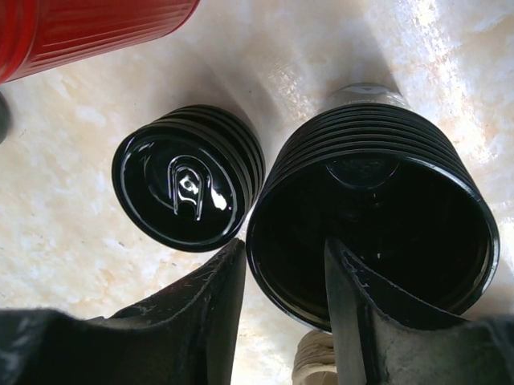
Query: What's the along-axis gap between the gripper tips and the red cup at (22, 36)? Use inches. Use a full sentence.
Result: Looking down the gripper's axis, the fingertips are behind the red cup at (22, 36) by 1.0 inches.
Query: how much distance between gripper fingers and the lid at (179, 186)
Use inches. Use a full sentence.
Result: The distance separating the lid at (179, 186) from the fingertips is 4.5 inches.
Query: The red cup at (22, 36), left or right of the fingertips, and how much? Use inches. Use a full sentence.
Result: The side offset from the fingertips to the red cup at (22, 36) works out to 3.2 inches left.
